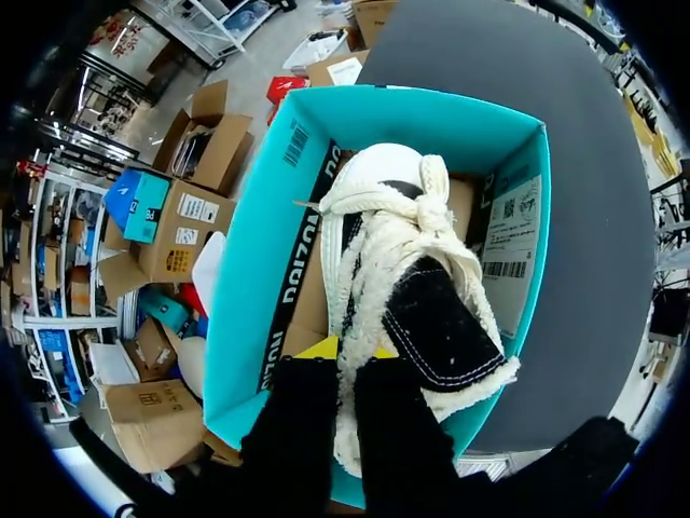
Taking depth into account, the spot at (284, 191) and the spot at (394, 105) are 124 mm apart.
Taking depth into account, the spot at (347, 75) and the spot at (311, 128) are 676 mm apart.
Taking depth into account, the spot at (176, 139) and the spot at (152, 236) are 877 mm apart.
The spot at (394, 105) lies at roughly 155 mm from the camera.
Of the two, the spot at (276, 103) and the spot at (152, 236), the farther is the spot at (276, 103).
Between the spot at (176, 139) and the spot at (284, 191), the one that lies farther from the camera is the spot at (176, 139).
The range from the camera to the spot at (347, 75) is 636 mm.
